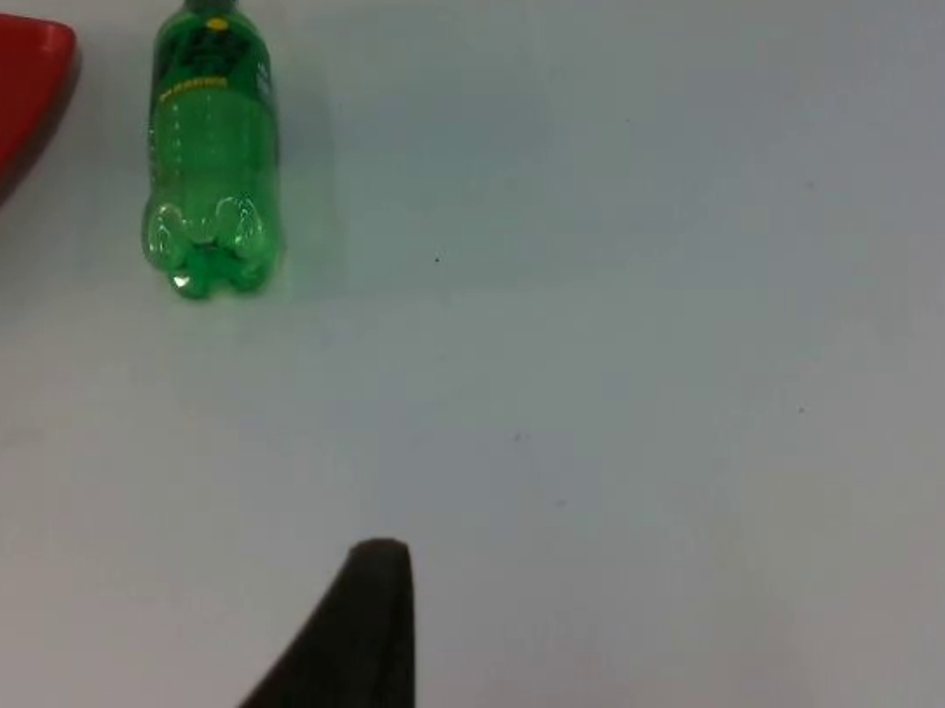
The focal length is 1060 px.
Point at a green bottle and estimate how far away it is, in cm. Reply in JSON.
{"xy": [211, 232], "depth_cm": 48.8}
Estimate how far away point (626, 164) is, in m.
0.568
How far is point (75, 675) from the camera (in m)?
0.398
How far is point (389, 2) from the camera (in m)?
0.675
